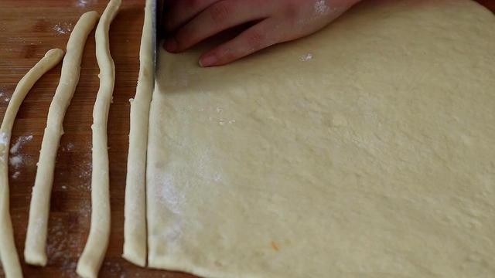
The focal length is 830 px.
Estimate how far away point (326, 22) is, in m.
0.778
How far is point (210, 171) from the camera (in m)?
0.668
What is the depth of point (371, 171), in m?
0.671
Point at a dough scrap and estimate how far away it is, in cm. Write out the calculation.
Position in the image: (54, 139)
Opposite edges: (29, 262), (84, 14)
Size in pixels = sqrt((84 - 29)^2 + (262 - 14)^2) = 254 px
Actual size ≈ 21.0 cm
Distance = focal length * actual size / size in pixels = 830 * 21.0 / 254 = 68.6 cm
